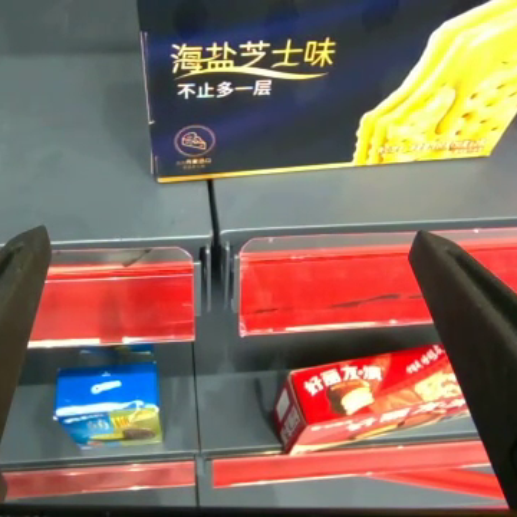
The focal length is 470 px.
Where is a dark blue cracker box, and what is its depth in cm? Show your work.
Pixel: (108, 410)
Endpoints: (54, 410), (159, 402)
Span in pixels = sqrt((159 - 54)**2 + (410 - 402)**2) = 105 px
Actual span ~ 9.7 cm
Distance from the camera = focal length * actual span / span in pixels = 470 * 9.7 / 105 = 43.4 cm
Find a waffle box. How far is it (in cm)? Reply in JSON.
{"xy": [299, 85], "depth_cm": 17.6}
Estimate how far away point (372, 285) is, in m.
0.20
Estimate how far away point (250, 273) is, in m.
0.19
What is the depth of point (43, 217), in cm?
20.0
